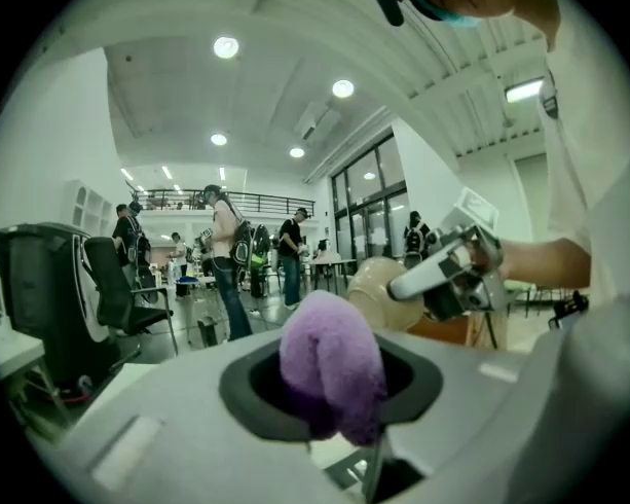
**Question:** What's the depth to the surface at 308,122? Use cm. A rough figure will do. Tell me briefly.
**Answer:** The surface at 308,122 sits 383 centimeters from the camera.

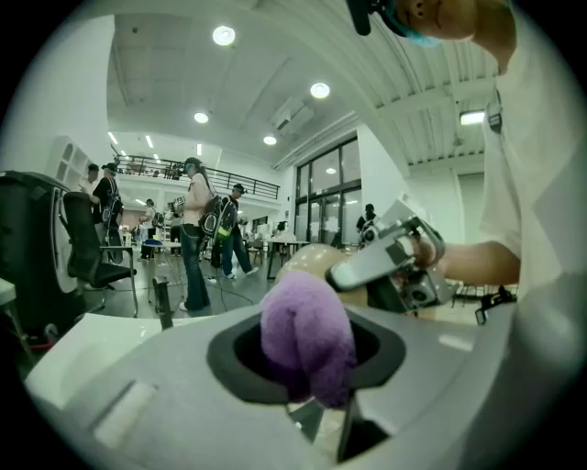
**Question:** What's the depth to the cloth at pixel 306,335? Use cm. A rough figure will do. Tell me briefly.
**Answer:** The cloth at pixel 306,335 sits 6 centimeters from the camera.

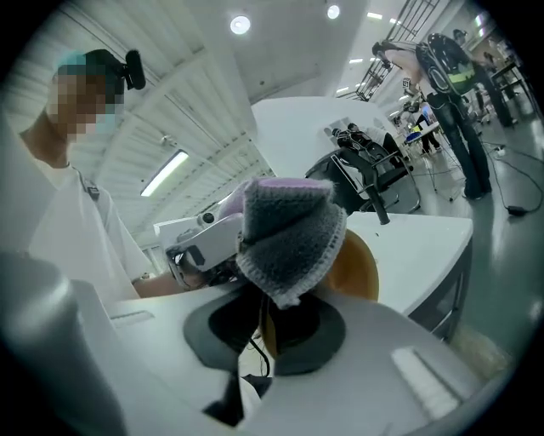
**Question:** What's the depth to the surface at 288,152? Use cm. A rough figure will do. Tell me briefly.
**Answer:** The surface at 288,152 sits 268 centimeters from the camera.

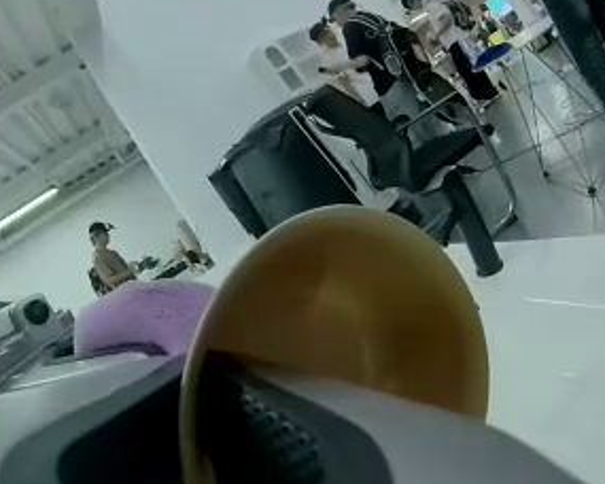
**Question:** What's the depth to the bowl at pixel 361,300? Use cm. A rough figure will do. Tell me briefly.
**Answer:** The bowl at pixel 361,300 sits 15 centimeters from the camera.

